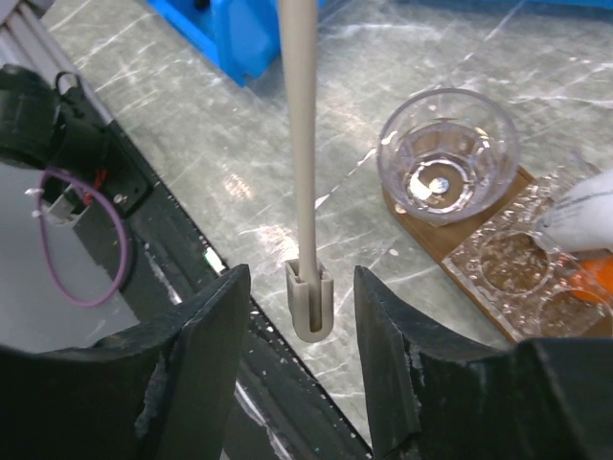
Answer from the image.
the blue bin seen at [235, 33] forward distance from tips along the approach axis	28cm
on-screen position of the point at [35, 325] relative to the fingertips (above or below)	below
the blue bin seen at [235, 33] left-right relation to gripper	left
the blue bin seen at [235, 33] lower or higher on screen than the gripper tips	higher
